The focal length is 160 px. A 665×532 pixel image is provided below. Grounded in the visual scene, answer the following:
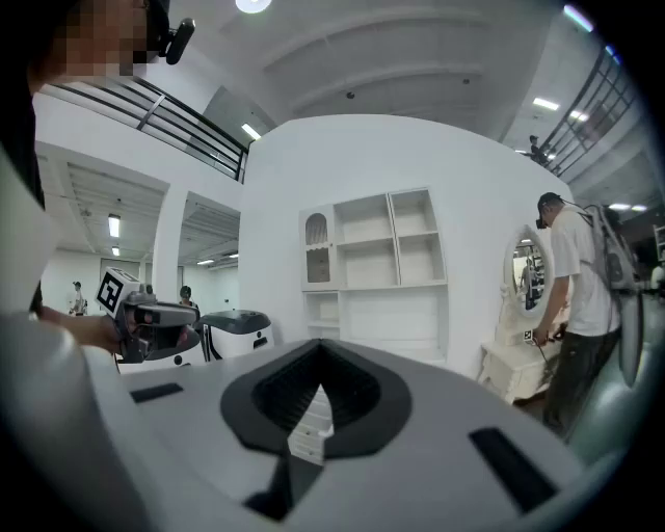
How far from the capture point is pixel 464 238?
38.10 inches

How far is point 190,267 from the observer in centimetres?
526.9

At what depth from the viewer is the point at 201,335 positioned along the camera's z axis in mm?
988

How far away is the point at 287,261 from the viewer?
1522 mm

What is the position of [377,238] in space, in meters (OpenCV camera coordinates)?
(0.332, -0.182, 0.995)

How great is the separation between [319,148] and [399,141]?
0.853 metres

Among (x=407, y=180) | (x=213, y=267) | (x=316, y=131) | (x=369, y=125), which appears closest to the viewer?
(x=407, y=180)

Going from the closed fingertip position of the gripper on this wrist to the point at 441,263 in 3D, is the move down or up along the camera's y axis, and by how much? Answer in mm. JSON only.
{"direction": "up", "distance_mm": 70}

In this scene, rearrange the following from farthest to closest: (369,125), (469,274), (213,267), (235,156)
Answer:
(213,267)
(235,156)
(369,125)
(469,274)

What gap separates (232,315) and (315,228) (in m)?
0.971

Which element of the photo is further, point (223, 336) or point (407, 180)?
point (407, 180)

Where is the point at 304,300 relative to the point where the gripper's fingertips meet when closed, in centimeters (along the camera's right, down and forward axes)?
(-16.0, 20.8, 104.8)

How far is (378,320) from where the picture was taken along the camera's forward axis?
1.175 meters

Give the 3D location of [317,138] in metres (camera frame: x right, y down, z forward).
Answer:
(-0.114, -1.500, 1.548)

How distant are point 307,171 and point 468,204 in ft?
5.107

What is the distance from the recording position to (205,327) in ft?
3.275

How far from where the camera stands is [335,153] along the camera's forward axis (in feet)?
4.700

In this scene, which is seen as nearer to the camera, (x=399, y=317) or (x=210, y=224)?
(x=399, y=317)

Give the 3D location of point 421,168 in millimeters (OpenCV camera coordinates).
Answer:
(825, -852, 1125)

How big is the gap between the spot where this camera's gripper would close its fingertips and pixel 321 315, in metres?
1.297

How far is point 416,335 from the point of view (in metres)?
1.045

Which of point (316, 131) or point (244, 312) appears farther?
point (316, 131)

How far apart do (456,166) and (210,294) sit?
7053 millimetres

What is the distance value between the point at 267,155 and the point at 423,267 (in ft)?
7.696

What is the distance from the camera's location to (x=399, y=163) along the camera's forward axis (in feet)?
3.919

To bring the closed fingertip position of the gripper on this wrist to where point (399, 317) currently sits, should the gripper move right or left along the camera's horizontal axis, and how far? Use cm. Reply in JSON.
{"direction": "right", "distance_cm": 56.4}

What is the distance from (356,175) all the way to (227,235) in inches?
108.90
